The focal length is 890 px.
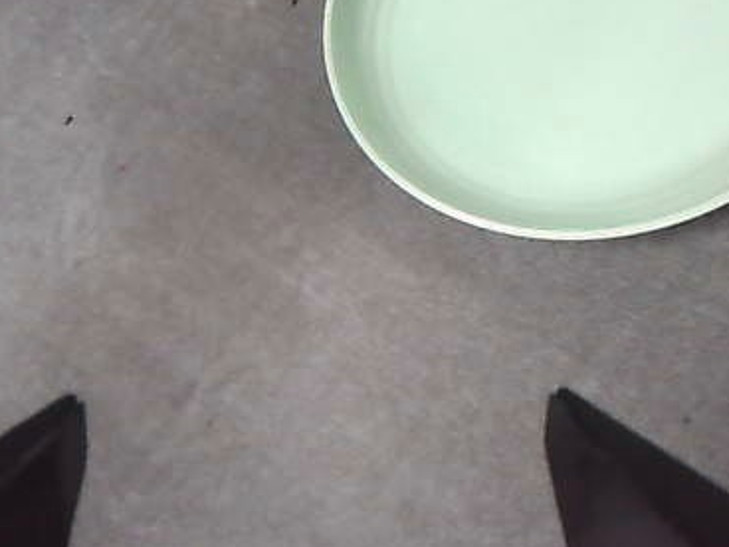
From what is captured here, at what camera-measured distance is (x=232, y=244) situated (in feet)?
1.230

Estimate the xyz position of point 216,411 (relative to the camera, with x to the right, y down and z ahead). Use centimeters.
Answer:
(-5.8, 5.4, 35.5)

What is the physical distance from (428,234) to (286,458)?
0.335 ft

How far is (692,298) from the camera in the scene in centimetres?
32.1

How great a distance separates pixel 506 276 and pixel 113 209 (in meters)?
0.178

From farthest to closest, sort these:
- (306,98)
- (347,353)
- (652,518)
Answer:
(306,98)
(347,353)
(652,518)

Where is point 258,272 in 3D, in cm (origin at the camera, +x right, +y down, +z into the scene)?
(-4.4, 0.0, 36.8)

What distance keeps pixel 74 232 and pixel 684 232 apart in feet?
0.839

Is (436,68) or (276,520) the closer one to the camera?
(276,520)

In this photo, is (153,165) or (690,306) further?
(153,165)

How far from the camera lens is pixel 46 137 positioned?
1.376ft

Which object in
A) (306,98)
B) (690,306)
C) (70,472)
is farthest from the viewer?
(306,98)

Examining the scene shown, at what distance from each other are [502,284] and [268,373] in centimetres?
9.7

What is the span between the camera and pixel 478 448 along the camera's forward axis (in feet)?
1.066

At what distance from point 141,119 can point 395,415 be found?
18.3 centimetres

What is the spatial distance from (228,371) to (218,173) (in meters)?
0.088

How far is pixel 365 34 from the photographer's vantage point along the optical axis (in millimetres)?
374

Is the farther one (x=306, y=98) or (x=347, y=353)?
(x=306, y=98)

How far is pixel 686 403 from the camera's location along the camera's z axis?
312mm

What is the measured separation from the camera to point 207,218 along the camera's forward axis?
0.382 metres

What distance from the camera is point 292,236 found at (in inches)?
14.53

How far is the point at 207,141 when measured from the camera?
39.4cm

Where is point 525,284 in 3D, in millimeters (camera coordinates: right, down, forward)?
(60, 4, 338)
